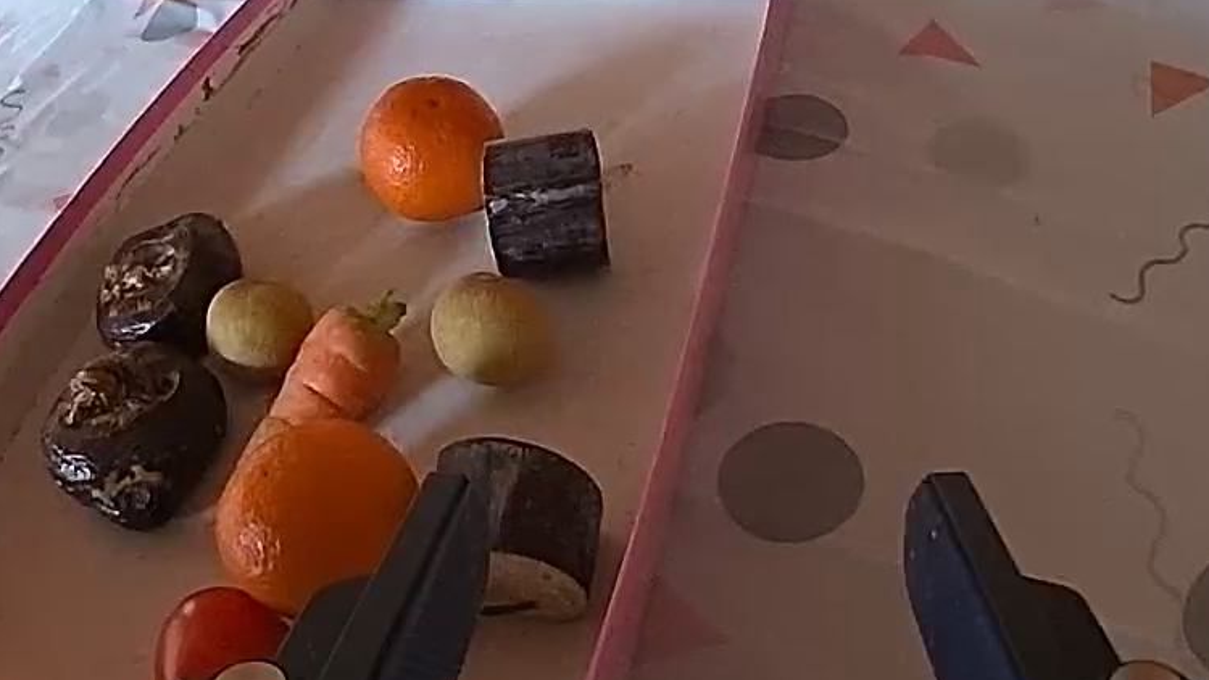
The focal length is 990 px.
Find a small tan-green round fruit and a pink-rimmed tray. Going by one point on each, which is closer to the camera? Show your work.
Small tan-green round fruit: at (487, 329), depth ≈ 21.3 cm
Pink-rimmed tray: at (621, 24), depth ≈ 33.4 cm
Comparison: 21.3 < 33.4
Answer: small tan-green round fruit
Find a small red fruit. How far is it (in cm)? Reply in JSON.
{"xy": [218, 627], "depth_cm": 15.9}
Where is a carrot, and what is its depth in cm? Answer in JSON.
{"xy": [344, 366], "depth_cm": 20.8}
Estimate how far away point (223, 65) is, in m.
0.312
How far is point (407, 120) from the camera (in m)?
0.249
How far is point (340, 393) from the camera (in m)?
0.207
